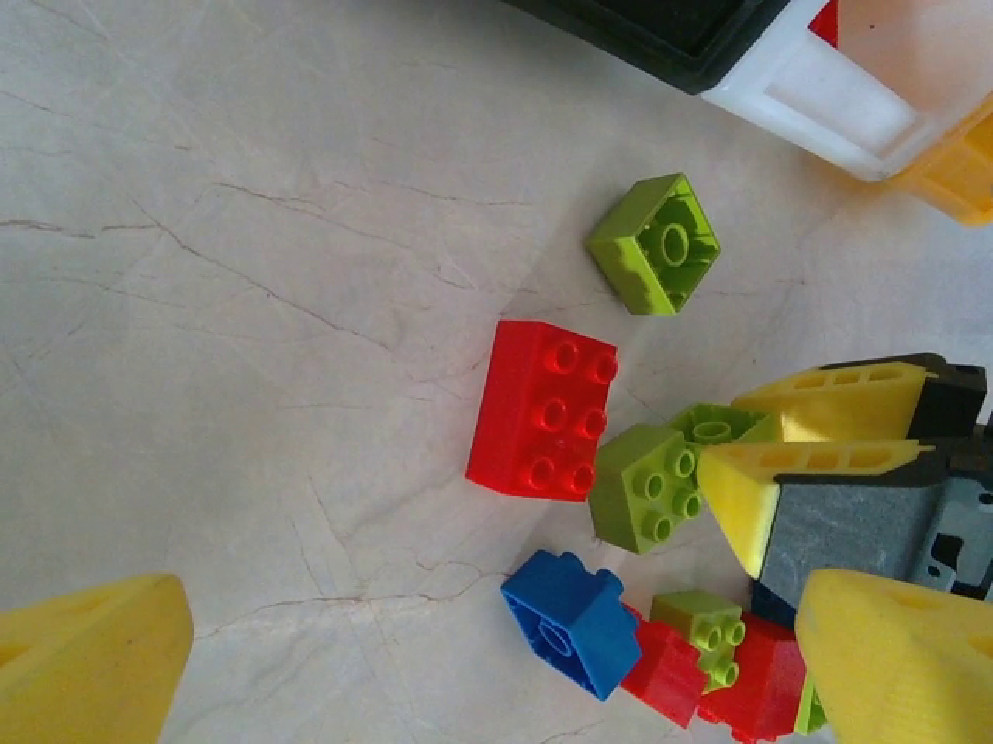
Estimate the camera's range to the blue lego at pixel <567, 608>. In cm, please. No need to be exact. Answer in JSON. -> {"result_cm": 17}
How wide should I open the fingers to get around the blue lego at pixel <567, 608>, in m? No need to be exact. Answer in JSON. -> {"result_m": 0.04}
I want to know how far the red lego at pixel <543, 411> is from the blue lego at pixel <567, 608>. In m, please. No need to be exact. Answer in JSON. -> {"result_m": 0.06}
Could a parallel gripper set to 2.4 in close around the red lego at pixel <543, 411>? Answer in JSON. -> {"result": true}
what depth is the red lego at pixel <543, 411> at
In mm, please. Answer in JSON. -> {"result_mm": 163}
